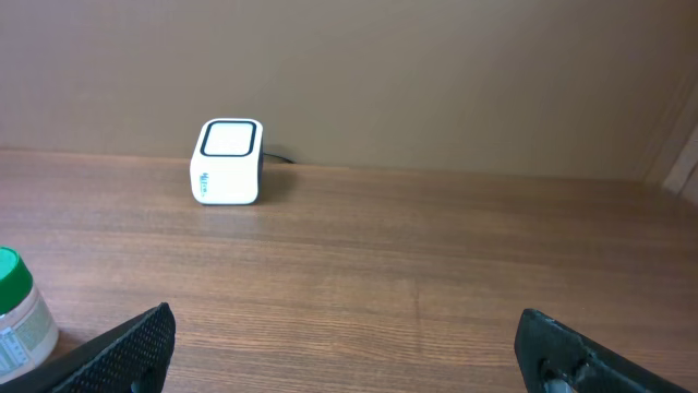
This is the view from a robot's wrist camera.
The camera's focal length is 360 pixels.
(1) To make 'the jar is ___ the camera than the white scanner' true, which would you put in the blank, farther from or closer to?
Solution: Closer to.
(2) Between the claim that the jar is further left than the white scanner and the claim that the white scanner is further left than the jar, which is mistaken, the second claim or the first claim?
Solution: The second claim.
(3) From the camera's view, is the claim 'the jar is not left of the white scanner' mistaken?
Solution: Yes.
